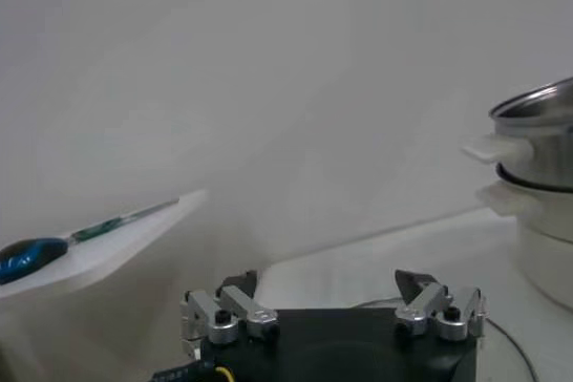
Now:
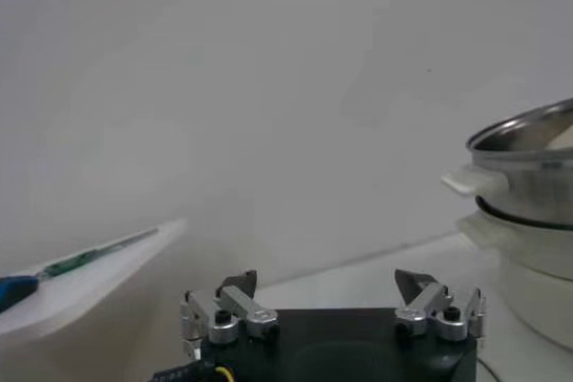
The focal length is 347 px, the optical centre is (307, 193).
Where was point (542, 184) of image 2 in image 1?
[567, 148]
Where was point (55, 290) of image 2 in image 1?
[82, 253]
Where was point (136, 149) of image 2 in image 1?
[156, 122]
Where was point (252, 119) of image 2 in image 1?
[269, 92]
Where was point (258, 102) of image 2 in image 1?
[276, 75]
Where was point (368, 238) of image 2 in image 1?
[384, 214]
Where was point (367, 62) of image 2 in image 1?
[387, 33]
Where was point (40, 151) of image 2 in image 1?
[63, 124]
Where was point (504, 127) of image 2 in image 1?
[529, 98]
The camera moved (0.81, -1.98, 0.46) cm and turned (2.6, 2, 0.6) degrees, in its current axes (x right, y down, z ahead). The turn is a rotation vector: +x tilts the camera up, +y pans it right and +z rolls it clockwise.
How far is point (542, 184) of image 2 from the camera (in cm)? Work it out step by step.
In image 1: (567, 148)
Lens distortion: small
Without the rotation = (567, 148) rotated by (-2.6, -2, -0.6) degrees = (547, 162)
Parallax in y = 162 - 184 = -22 px
Pixels from centre = 162 - 193 = -31 px
Depth = (focal length · move down - pixels from centre · move ahead) / parallax = (347 · (-1.98) - (-31) · 0.46) / (-22) = (-687.06 - (-14.26)) / (-22) = -672.8 / (-22) = 30.6 cm
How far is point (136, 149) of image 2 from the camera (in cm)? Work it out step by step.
In image 1: (156, 122)
Lens distortion: small
Without the rotation = (156, 122) rotated by (-2.6, -2, -0.6) degrees = (142, 139)
Parallax in y = 139 - 149 = -10 px
Pixels from centre = 139 - 193 = -54 px
Depth = (focal length · move down - pixels from centre · move ahead) / parallax = (347 · (-1.98) - (-54) · 0.46) / (-10) = (-687.06 - (-24.84)) / (-10) = -662.22 / (-10) = 66.2 cm
